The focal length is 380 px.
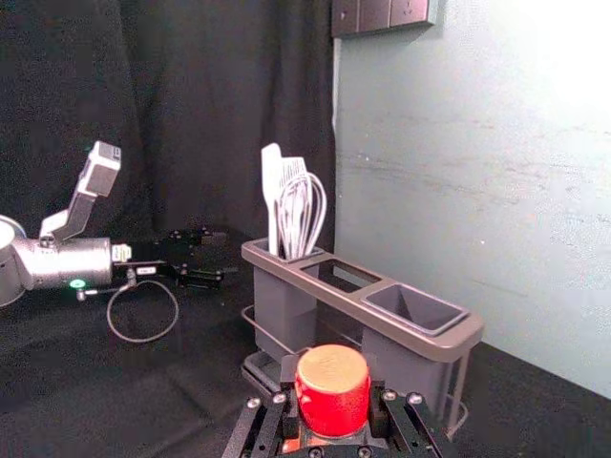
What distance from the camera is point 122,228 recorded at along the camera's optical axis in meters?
0.843

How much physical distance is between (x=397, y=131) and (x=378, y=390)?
82.5 cm

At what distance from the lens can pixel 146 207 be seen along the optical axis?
2.848ft

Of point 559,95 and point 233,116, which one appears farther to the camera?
point 233,116

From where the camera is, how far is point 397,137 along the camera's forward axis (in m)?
0.891

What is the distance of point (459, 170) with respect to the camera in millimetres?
797

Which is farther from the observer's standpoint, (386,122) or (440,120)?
(386,122)

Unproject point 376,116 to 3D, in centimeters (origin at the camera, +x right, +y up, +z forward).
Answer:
(17.6, 27.8, 92.2)

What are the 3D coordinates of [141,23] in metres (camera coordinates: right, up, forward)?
(-0.331, 0.419, 0.755)

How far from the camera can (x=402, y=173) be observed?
2.958 feet

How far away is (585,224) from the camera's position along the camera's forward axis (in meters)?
0.654

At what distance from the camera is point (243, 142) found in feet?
3.106

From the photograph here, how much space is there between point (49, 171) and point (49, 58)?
0.683 feet

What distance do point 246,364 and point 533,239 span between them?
0.599 metres

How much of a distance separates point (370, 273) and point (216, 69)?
712 mm

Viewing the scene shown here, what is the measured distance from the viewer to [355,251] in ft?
3.480

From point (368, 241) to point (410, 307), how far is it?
71.8cm

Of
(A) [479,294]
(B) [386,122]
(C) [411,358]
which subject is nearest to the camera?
(C) [411,358]

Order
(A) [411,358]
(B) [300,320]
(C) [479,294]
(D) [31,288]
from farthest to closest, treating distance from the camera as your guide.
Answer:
1. (C) [479,294]
2. (D) [31,288]
3. (B) [300,320]
4. (A) [411,358]

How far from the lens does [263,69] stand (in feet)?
2.992

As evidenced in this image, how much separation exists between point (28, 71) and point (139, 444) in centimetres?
67.9

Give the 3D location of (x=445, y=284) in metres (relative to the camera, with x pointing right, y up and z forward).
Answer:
(0.327, -0.128, 0.875)

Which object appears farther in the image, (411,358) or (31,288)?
(31,288)
